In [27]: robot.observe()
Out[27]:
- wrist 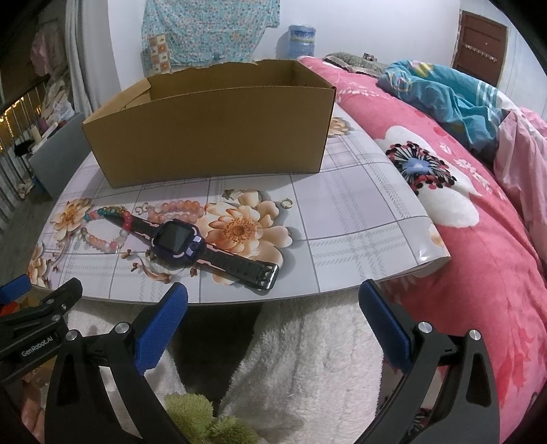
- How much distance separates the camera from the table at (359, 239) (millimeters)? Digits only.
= 192
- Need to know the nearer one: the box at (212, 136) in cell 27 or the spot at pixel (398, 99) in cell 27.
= box at (212, 136) in cell 27
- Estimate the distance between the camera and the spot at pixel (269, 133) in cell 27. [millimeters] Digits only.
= 208
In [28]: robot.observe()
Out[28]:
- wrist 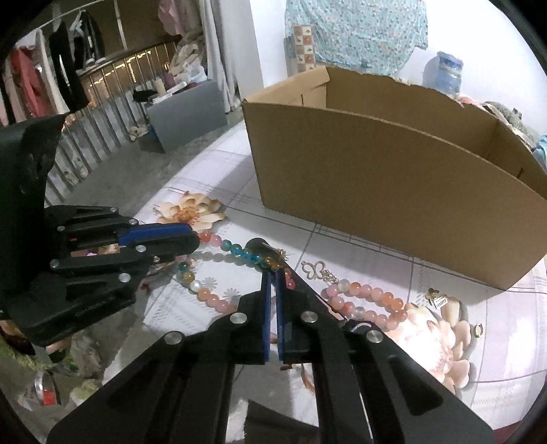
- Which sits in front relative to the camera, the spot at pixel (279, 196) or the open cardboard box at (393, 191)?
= open cardboard box at (393, 191)
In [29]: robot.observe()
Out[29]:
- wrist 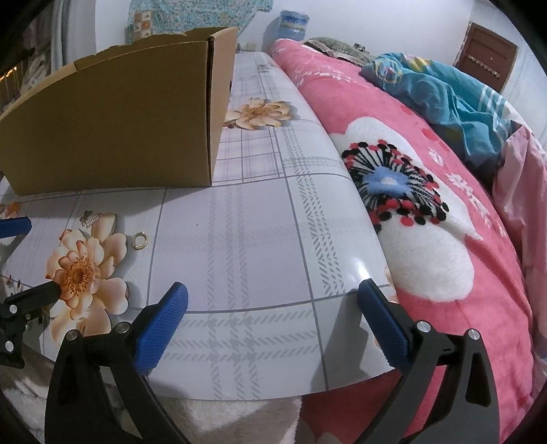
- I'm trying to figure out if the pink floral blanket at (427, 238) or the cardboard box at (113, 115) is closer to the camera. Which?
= cardboard box
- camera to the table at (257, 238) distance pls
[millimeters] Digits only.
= 135
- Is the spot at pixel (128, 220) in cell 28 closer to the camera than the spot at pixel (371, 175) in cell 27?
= Yes.
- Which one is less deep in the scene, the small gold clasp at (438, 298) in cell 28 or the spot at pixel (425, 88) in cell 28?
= small gold clasp at (438, 298) in cell 28
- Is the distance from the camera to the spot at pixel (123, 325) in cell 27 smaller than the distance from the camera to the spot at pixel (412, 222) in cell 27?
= Yes.
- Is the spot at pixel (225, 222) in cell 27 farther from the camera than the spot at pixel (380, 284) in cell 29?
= Yes.
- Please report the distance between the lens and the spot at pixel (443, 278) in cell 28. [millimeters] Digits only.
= 138
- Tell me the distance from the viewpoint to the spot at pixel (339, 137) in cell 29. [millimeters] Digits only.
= 218
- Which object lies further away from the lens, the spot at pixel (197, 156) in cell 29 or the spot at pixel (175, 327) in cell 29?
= spot at pixel (197, 156) in cell 29
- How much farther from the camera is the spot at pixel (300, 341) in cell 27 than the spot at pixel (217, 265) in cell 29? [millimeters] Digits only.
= 48
